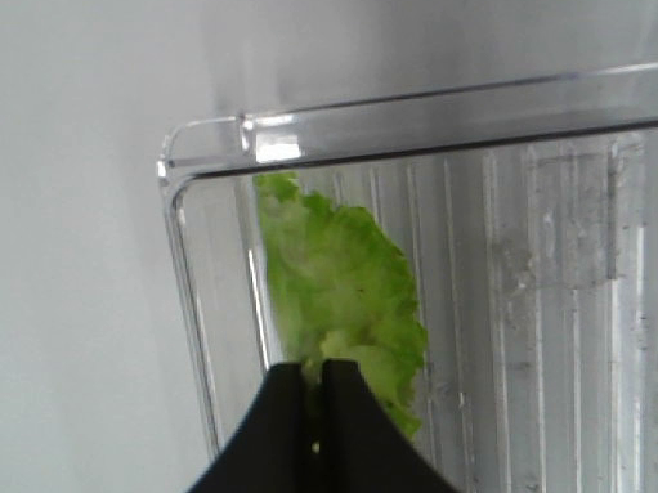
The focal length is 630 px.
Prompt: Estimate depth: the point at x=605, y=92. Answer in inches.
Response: I'd estimate 7.2in.

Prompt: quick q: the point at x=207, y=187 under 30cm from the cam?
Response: Yes

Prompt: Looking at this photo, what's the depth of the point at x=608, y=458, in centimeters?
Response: It's about 21.2cm away.

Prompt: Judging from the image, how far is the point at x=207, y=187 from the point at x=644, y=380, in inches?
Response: Approximately 5.8in.

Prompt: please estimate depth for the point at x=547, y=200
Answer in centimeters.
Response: I'd say 19.1cm.

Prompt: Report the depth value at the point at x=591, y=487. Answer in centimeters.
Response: I'd estimate 21.5cm.

